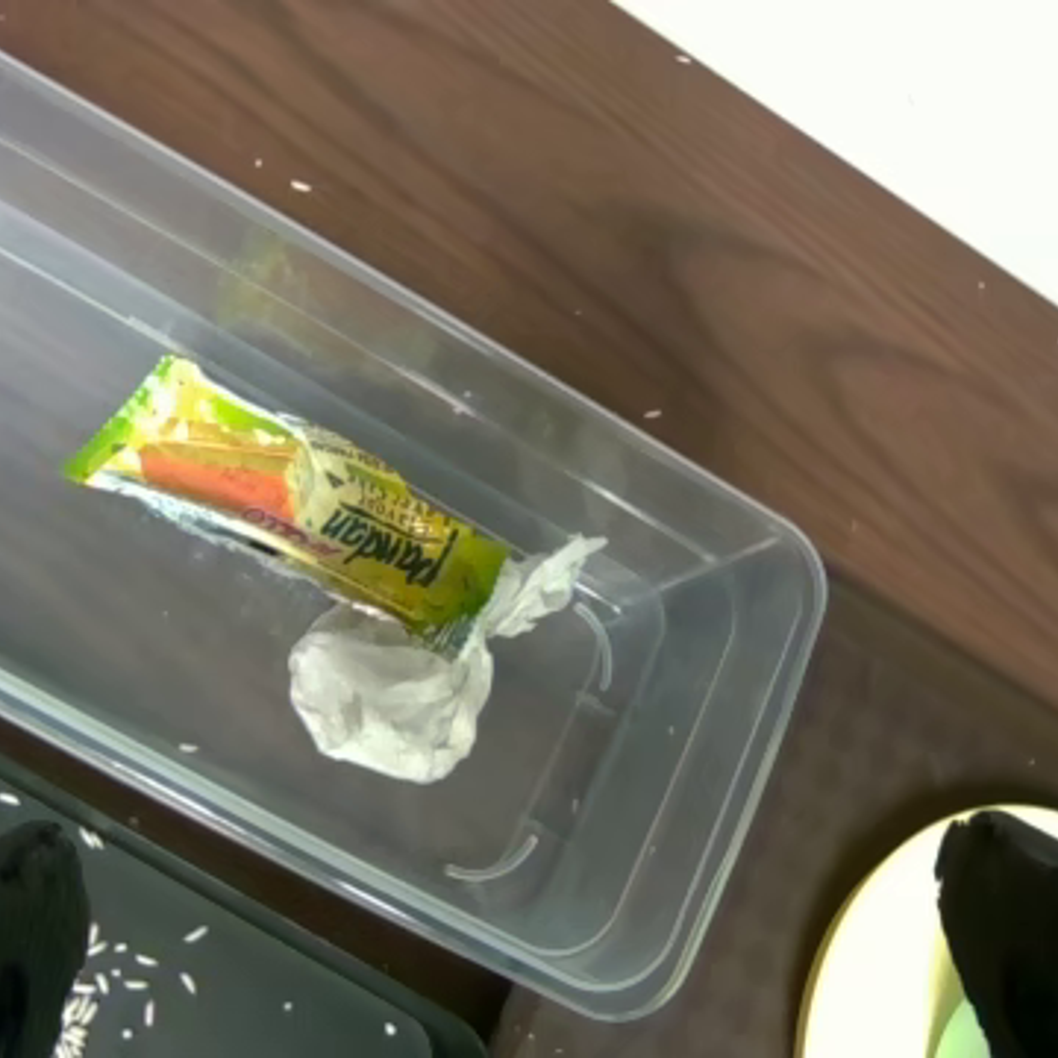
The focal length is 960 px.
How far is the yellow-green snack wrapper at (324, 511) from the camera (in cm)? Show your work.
Physical size ~ 13.2 cm
Endpoints: (119, 414), (491, 590)
Size in pixels = sqrt((491 - 119)**2 + (590 - 414)**2) = 412 px
Distance = focal length * physical size / size in pixels = 960 * 13.2 / 412 = 30.8 cm
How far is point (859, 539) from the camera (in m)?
0.39
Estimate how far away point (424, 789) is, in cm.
31.0
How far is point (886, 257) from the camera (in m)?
0.43
